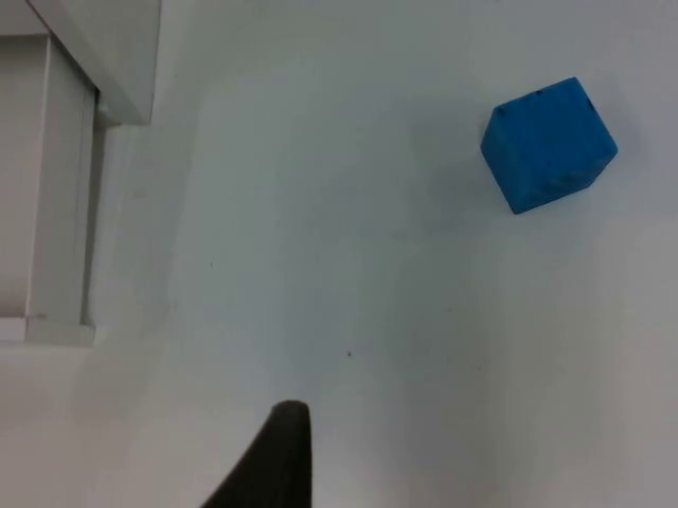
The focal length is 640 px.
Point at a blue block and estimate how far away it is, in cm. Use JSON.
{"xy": [549, 144], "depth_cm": 34.6}
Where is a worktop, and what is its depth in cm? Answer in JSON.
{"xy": [370, 265], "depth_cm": 38.7}
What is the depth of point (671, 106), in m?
0.40
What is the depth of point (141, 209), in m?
0.41
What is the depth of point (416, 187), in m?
0.40
